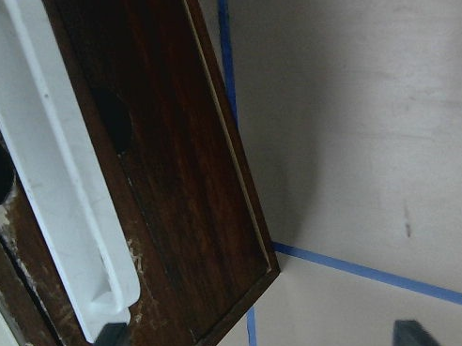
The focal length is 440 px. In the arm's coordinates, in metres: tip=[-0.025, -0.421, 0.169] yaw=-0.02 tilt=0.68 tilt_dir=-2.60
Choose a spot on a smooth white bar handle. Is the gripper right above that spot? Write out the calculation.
Smooth white bar handle: pixel (8, 36)
Going straight down, the gripper lands at: (405, 162)
Gap right in the picture ≈ -0.133 m
Gap up in the picture ≈ 0.089 m
Picture right, in the arm's axes = (cos(yaw), sin(yaw)) = (cos(-0.02), sin(-0.02)) = (1.000, -0.020)
Picture up, in the arm's axes = (-sin(yaw), cos(yaw)) = (0.020, 1.000)
Move = gap right * picture right + gap up * picture up = -0.133 * (1.000, -0.020) + 0.089 * (0.020, 1.000) = (-0.131, 0.092) m
New position = tip + move = (-0.025, -0.421) + (-0.131, 0.092) = (-0.156, -0.329) m
Length of the move = sqrt((-0.131)^2 + 0.092^2) = 0.160 m
Lined up (within 0.02 m)? 0.160 >= 0.02, so no
